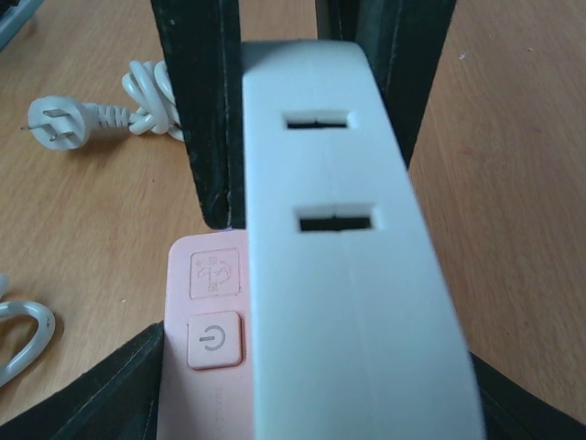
[request] Measured only along the gripper's pointing direction, how far away from the fingertips is the bare metal pin at (66, 135)? A rough figure will do.
[reply] 15 cm
[request] Before approaching the bare metal pin at (66, 135), how far must I move horizontally and vertically to be lined up? A rough figure will do.
[reply] 14 cm left / 2 cm up
[request] Is the white adapter at (361, 357) inside 4 cm of the manipulator's finger tips?
[reply] no
